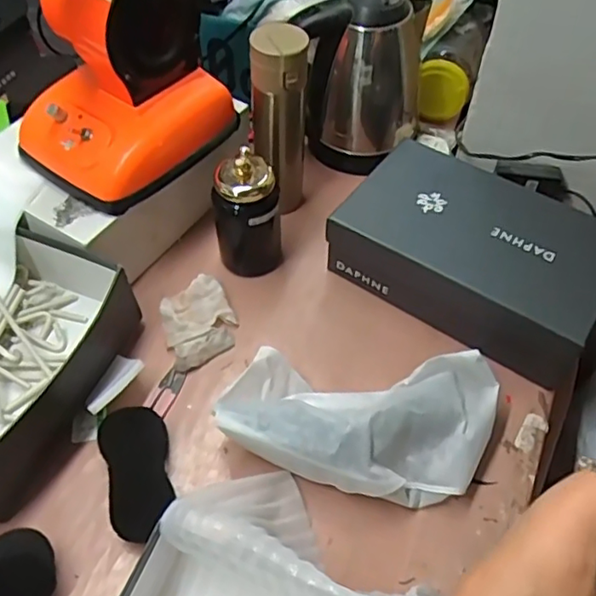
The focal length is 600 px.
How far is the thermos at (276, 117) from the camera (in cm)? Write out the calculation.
Edge pixels: (281, 22), (281, 213)
Actual size across the line of sight: about 23.1 cm
Size in the image = 213 - 22 = 191 px
Distance from the camera = focal length * actual size / size in the image = 600 * 23.1 / 191 = 72.6 cm
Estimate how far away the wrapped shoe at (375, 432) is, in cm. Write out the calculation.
Edge pixels: (214, 419), (494, 425)
Actual size across the line of sight: about 27.7 cm
Size in the image = sqrt((494 - 214)^2 + (425 - 419)^2) = 280 px
Distance from the camera = focal length * actual size / size in the image = 600 * 27.7 / 280 = 59.4 cm
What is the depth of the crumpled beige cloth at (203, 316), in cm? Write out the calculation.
Edge pixels: (193, 279), (225, 351)
Actual size across the line of sight: about 9.1 cm
Size in the image = sqrt((225 - 193)^2 + (351 - 279)^2) = 79 px
Distance from the camera = focal length * actual size / size in the image = 600 * 9.1 / 79 = 69.1 cm
